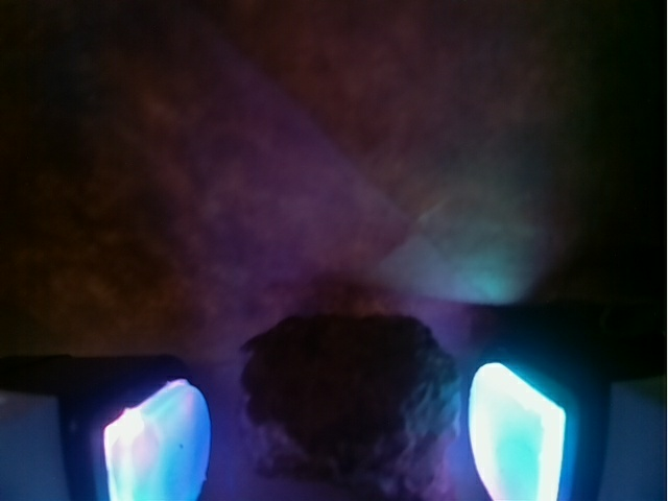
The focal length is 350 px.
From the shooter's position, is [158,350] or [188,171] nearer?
[188,171]

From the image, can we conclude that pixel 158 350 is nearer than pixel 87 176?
No

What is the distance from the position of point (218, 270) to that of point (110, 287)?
2.3 centimetres

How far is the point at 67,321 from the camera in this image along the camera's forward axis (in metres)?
0.07

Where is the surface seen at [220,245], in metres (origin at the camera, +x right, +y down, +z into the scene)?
(-0.017, -0.002, 0.059)

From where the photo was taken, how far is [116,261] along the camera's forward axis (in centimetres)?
6.1

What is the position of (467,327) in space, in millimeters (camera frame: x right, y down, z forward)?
(29, 14, 67)

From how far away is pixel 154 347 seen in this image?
7.2 cm

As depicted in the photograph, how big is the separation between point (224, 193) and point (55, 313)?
0.157 feet

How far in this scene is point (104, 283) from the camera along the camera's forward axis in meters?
0.06

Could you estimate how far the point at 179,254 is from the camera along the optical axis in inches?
2.37

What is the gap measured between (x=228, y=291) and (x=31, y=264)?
0.120 feet

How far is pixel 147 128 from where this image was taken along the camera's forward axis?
0.150ft

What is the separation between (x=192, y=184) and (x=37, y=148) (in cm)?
2.3

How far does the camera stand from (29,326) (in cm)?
6.9

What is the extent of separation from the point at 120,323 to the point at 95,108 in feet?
0.14

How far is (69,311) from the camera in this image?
0.222 ft

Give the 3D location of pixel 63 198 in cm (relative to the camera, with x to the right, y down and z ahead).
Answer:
(-4.0, -0.9, 5.2)

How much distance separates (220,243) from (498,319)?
54mm

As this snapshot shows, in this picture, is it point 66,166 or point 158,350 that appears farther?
point 158,350

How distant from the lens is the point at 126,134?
1.81 inches
